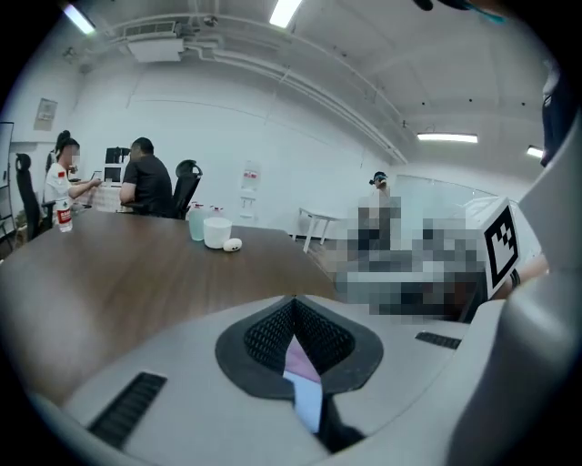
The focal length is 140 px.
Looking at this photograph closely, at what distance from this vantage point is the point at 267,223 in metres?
2.805

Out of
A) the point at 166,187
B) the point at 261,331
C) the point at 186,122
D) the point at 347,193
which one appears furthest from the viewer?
the point at 347,193

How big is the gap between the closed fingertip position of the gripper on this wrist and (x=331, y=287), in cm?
36.4

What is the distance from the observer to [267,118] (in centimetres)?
226.3

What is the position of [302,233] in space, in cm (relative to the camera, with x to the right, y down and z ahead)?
(27.8, 7.6, 319.4)

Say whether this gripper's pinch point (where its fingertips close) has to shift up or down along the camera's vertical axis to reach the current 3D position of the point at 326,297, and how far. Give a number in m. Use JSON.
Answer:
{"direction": "down", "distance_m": 0.140}

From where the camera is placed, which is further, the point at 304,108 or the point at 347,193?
the point at 347,193

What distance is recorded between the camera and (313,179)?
2984mm

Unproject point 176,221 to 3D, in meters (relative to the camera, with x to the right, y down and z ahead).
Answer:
(-0.570, -0.043, 0.578)

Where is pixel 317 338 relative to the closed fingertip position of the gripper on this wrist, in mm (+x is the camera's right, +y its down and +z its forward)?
(10, 16, -36)

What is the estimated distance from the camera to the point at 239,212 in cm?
252.0

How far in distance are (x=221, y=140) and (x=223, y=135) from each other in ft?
0.363

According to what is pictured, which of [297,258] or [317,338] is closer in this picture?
[317,338]

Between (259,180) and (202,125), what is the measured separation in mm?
1514

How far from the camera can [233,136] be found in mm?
2144

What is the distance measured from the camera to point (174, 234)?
1.521 ft

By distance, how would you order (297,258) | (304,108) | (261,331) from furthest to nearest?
(304,108) > (297,258) > (261,331)

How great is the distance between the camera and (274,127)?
2366 millimetres

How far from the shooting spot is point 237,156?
7.442ft

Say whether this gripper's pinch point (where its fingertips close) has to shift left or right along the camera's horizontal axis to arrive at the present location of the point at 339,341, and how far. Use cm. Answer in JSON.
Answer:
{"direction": "right", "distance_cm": 1.8}

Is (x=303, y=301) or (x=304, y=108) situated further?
(x=304, y=108)

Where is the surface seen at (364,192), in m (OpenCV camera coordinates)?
(2.192, -1.122, 3.739)

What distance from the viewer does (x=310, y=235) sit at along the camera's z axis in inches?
102.69

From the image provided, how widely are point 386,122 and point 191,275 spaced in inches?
207.26

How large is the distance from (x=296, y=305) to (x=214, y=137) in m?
2.919

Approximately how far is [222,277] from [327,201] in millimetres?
3232

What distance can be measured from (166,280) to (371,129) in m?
4.381
